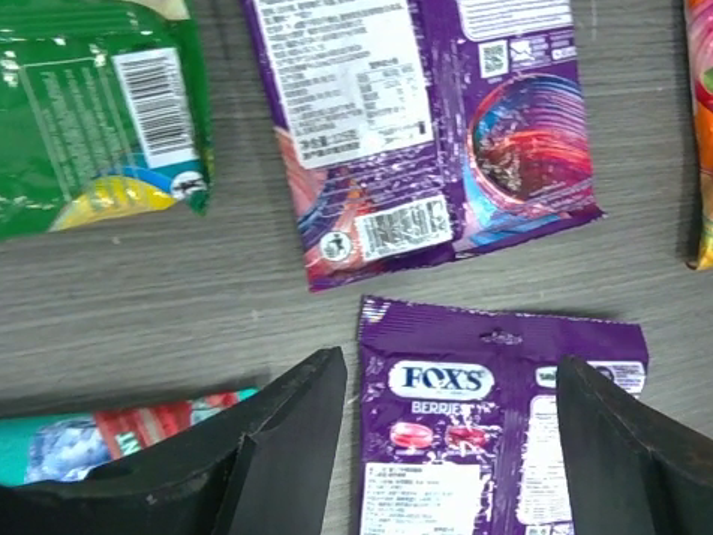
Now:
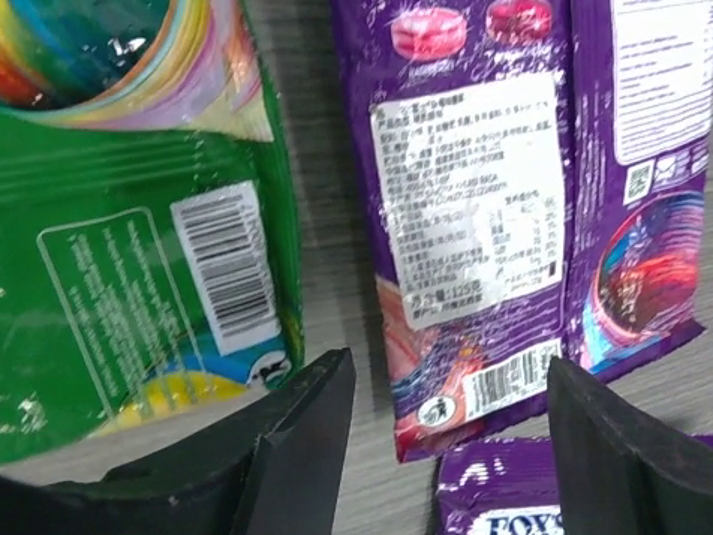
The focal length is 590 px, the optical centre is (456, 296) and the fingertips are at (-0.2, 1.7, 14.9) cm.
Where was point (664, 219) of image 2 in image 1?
[529, 96]
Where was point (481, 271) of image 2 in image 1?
[356, 122]
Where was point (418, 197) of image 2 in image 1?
[299, 61]
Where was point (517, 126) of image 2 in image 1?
[374, 7]
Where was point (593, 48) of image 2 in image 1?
out of view
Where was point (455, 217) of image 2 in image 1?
[330, 79]
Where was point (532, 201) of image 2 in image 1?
[392, 67]
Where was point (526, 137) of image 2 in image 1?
[383, 15]
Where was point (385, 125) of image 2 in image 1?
[265, 2]
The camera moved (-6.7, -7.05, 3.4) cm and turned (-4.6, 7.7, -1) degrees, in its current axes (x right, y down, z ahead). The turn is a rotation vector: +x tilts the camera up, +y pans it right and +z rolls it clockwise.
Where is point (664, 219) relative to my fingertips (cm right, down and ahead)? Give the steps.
In image 1: (529, 96)
Lens distortion: small
Corrected for the turn = (529, 96) rotated by (4.6, -7.7, 1) degrees = (454, 44)
Parallax in x = 454 - 664 = -210 px
Pixels from centre = 454 - 456 = -2 px
Depth = (focal length * move right - pixels from centre * move ahead) / parallax = (590 * (-6.7) - (-2) * 3.4) / (-210) = (-3953 - (-6.8)) / (-210) = -3946.2 / (-210) = 18.8 cm
Right of the camera = (x - centre x) * depth / focal length = (664 - 456) * 18.8 / 590 = 6.6 cm
Down from the camera = (y - centre y) * depth / focal length = (219 - 296) * 18.8 / 590 = -2.5 cm
From the fingertips = (right, down, depth) - fingertips = (6.6, -2.5, 18.8) - (-0.2, 1.7, 14.9) = (6.8, -4.2, 3.9) cm
Would closing now pinch that exact spot? no
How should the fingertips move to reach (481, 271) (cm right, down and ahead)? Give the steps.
In image 1: (356, 122)
Lens distortion: small
Corrected for the turn = (356, 122) rotated by (4.6, -7.7, 1) degrees = (272, 60)
Parallax in y = 60 - 271 = -211 px
Pixels from centre = 60 - 296 = -236 px
Depth = (focal length * move down - pixels from centre * move ahead) / parallax = (590 * (-7.05) - (-236) * 3.4) / (-211) = (-4159.5 - (-802.4)) / (-211) = -3357.1 / (-211) = 15.9 cm
Right of the camera = (x - centre x) * depth / focal length = (481 - 456) * 15.9 / 590 = 0.7 cm
Down from the camera = (y - centre y) * depth / focal length = (271 - 296) * 15.9 / 590 = -0.7 cm
From the fingertips = (right, down, depth) - fingertips = (0.7, -0.7, 15.9) - (-0.2, 1.7, 14.9) = (0.9, -2.4, 1.0) cm
Would closing now pinch that exact spot? no
